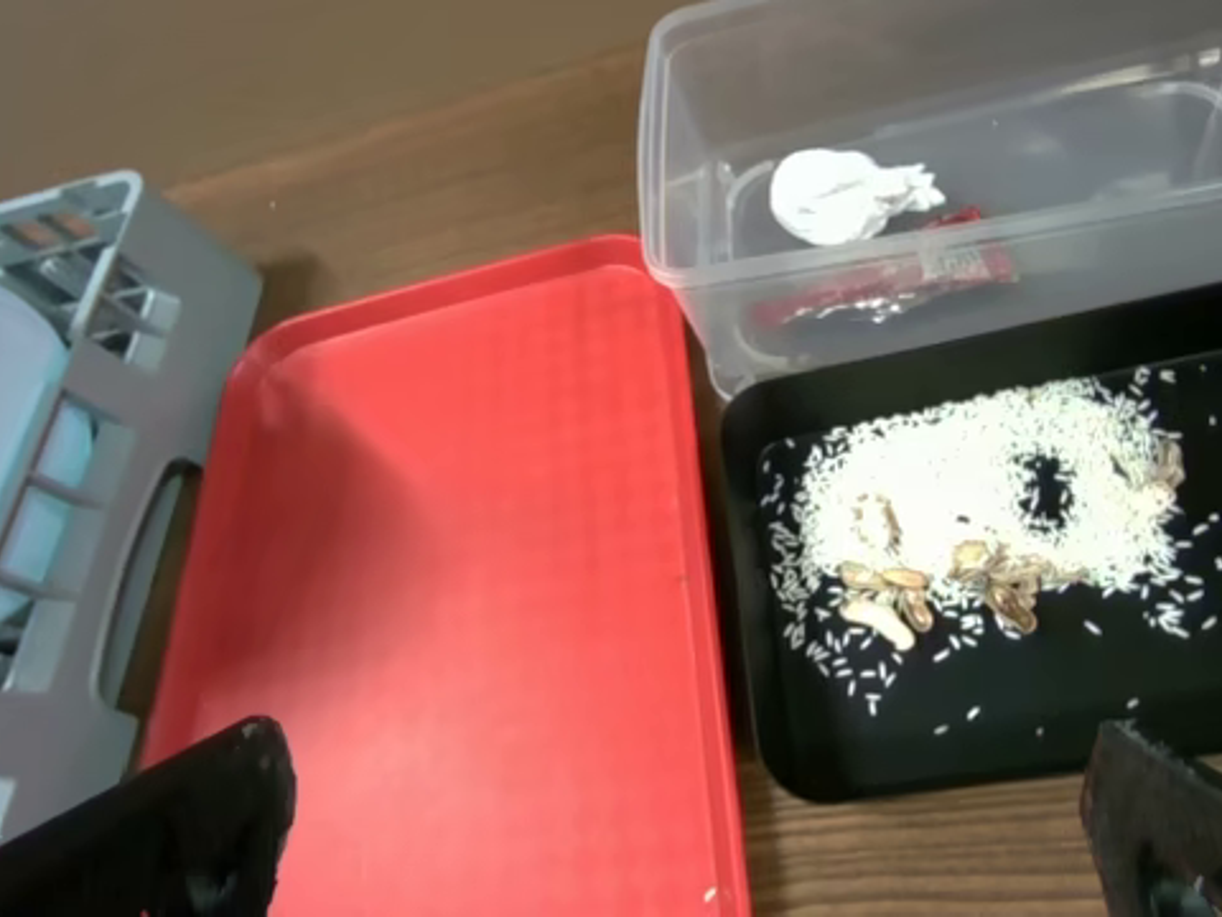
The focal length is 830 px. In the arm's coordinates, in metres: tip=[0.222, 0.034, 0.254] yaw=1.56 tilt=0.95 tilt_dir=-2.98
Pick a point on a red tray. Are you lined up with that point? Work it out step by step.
Red tray: at (444, 607)
Spot straight below the gripper: (851, 864)
Gap right in the picture ≈ -0.195 m
Gap up in the picture ≈ 0.120 m
Picture right, in the arm's axes = (cos(yaw), sin(yaw)) = (cos(1.56), sin(1.56)) = (0.011, 1.000)
Picture up, in the arm's axes = (-sin(yaw), cos(yaw)) = (-1.000, 0.011)
Move = gap right * picture right + gap up * picture up = -0.195 * (0.011, 1.000) + 0.120 * (-1.000, 0.011) = (-0.122, -0.194) m
Goal = tip + move = (0.222, 0.034) + (-0.122, -0.194) = (0.100, -0.160) m
Length of the move = sqrt((-0.122)^2 + (-0.194)^2) = 0.229 m
Lined up (within 0.02 m)? 0.229 >= 0.02, so no
